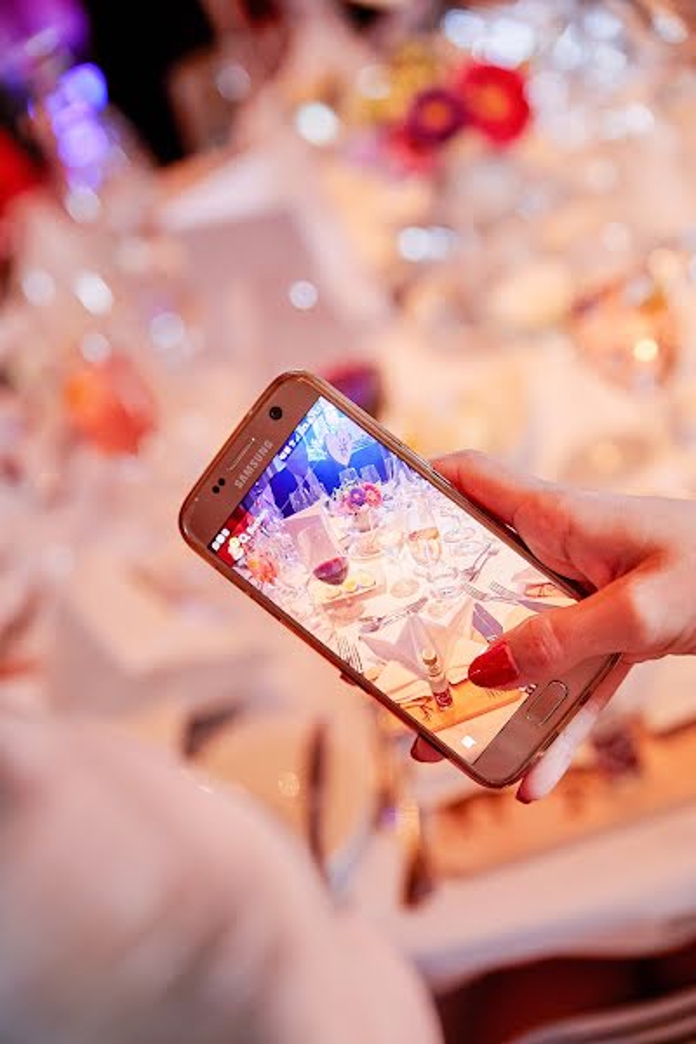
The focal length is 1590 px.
the rose gold smartphone at <381, 571> span across:
2.6 in
physical length of the rose gold smartphone at <381, 571>:
5.5 in
distance from camera to the rose gold smartphone at <381, 571>:
19.8 in
